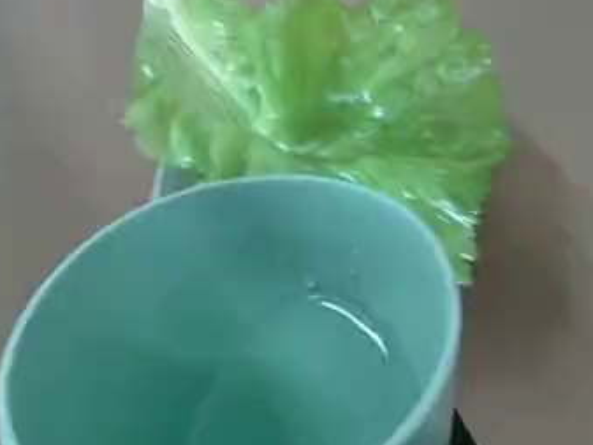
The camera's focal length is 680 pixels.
What's the distance to the spot at (292,215) from the camera position, in metres? Round it. Number only.

0.14

How far from the camera would you say the green cup seen at (231,382) is, in metres? Round it. Number only.

0.16

camera to the spot at (567,101) distance pls
In metres, please. Round it. Number only.

0.26

Which is at less depth: the spot at (175,430) or the spot at (104,173)?

spot at (175,430)

From the camera's point of view, is the spot at (231,417) or the spot at (78,113) farther away?

spot at (78,113)

Along the viewing direction, how far away is the spot at (504,94), in metres? Round it. Number only.

0.27

dist the spot at (504,94) to the green cup seen at (231,382), in metres? Round it. Number only.

0.17

I'd like to know the distance between the spot at (175,430) and the spot at (78,113). In metres, please. Round it. Number only.

0.25

